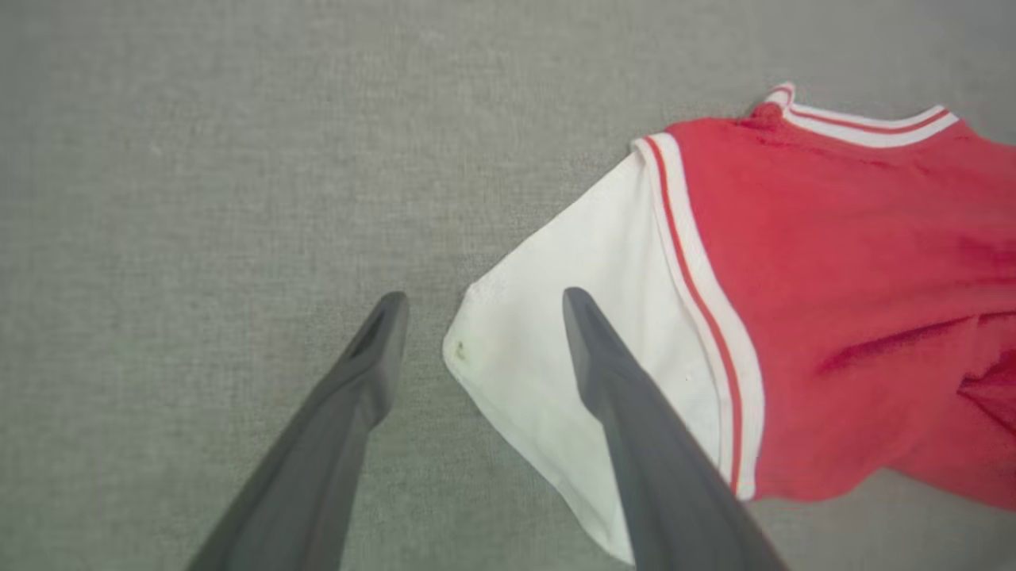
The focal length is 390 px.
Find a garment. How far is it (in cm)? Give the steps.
Location: (820, 220)
Opposite edges: (712, 119), (763, 496)
Apparent size = √((763 − 712)² + (496 − 119)²) = 380 px
Real size ≈ 16.7 cm
Distance = focal length × real size / apparent size = 390 × 16.7 / 380 = 17.1 cm
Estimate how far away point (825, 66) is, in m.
0.232
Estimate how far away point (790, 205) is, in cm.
18.3
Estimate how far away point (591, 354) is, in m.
0.084
